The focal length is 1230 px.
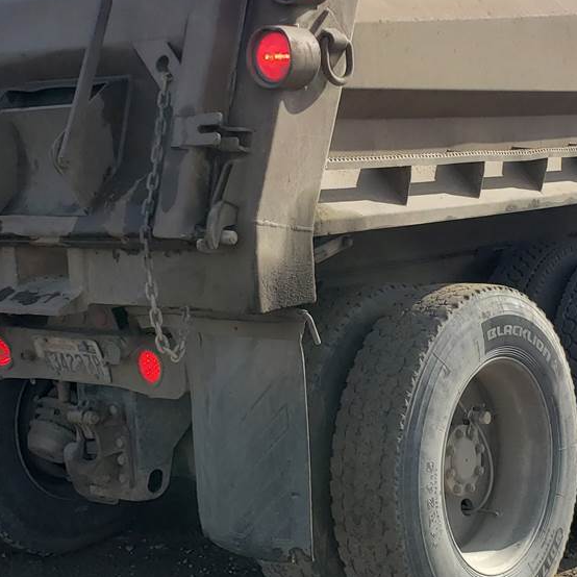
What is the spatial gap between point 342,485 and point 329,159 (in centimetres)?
97

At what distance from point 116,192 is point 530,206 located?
5.06 ft

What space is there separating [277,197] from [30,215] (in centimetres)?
82

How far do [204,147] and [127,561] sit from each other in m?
2.37

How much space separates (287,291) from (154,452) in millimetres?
1015

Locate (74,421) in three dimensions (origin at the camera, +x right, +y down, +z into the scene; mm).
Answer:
(-705, 438, 4107)

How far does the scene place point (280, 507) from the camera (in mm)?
3502

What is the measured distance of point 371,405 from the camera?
3641 millimetres

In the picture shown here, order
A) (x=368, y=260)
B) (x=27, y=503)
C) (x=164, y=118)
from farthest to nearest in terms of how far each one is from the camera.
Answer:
1. (x=27, y=503)
2. (x=368, y=260)
3. (x=164, y=118)

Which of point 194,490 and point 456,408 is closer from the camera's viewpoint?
point 456,408

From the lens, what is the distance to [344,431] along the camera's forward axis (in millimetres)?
3679

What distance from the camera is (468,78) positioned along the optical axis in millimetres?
4073

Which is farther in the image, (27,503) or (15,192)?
(27,503)

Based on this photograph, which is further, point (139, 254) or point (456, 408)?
point (456, 408)

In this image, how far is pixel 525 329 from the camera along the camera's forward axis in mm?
4096

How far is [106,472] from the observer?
13.7 ft

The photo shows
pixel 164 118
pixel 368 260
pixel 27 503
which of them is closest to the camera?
pixel 164 118

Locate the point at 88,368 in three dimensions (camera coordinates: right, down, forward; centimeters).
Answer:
(-63, 25, 391)

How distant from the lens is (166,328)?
3.63m

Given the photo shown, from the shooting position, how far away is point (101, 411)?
410 centimetres

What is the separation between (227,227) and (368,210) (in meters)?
0.54

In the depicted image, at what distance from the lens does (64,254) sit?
3.65 m

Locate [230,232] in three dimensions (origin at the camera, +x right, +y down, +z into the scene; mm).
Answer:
(-151, -146, 3227)
